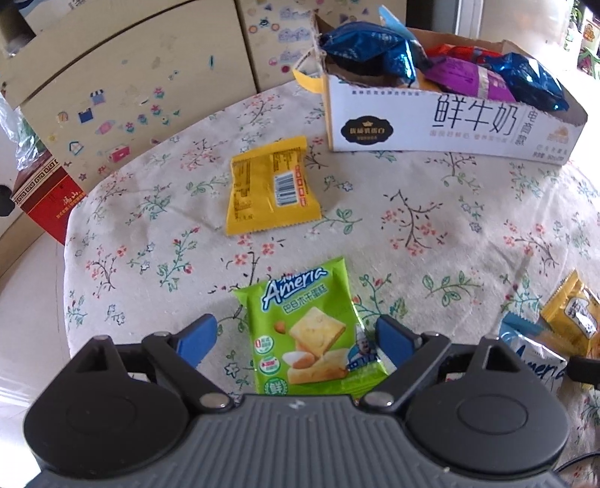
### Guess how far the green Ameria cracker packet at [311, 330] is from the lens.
0.143 m.

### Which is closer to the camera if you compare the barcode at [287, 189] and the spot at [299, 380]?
The spot at [299, 380].

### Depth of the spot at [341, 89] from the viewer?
0.173 m.

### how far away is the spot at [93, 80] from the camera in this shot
0.193 m.

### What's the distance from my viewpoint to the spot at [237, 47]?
0.254 m.

